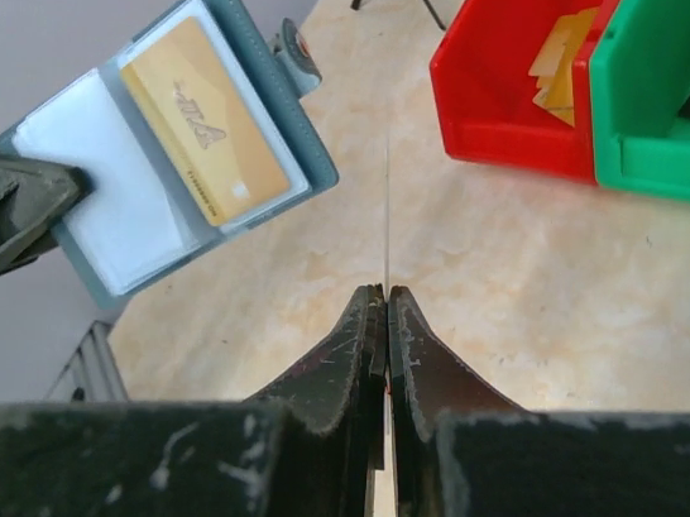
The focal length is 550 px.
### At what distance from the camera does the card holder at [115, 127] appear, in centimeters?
25.9 cm

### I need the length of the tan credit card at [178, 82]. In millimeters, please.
84 mm

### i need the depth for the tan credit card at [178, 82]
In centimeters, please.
24.5 cm

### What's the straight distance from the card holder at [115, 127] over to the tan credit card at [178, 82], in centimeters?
4.2 cm

